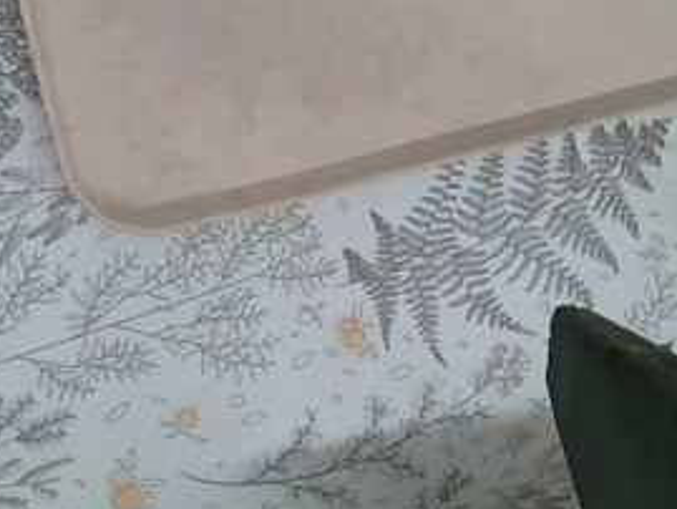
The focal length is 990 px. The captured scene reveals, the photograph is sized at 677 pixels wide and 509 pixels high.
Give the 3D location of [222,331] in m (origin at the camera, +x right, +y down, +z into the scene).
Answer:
(-0.049, 0.032, 0.411)

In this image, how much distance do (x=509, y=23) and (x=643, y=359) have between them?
31.2 cm

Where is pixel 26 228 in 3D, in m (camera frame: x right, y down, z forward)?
(-0.123, -0.010, 0.378)

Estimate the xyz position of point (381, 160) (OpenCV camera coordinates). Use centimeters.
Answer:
(1.7, -3.9, 41.0)

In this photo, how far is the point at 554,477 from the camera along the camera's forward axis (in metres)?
0.472

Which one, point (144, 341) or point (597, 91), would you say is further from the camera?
point (597, 91)

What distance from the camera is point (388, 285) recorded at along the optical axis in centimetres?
42.7

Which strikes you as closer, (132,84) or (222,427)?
(132,84)

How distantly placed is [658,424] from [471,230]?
320 millimetres

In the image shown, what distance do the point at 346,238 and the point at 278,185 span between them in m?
0.039

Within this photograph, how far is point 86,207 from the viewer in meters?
0.376

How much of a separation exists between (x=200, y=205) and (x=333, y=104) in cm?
6.8

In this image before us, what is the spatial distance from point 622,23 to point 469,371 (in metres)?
0.163

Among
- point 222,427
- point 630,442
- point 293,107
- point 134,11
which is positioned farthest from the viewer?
point 222,427

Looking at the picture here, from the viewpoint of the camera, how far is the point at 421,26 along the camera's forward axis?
0.402 meters

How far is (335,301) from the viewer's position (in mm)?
422

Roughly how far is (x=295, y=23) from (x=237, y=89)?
3.5cm

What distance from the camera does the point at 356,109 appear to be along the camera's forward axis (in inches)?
15.84

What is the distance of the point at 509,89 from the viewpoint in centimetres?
41.9

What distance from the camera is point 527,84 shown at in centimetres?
42.1

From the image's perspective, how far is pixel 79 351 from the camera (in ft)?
1.298

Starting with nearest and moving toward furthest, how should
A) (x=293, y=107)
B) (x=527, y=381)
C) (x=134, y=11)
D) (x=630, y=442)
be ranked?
(x=630, y=442)
(x=134, y=11)
(x=293, y=107)
(x=527, y=381)

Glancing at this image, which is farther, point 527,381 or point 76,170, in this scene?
point 527,381
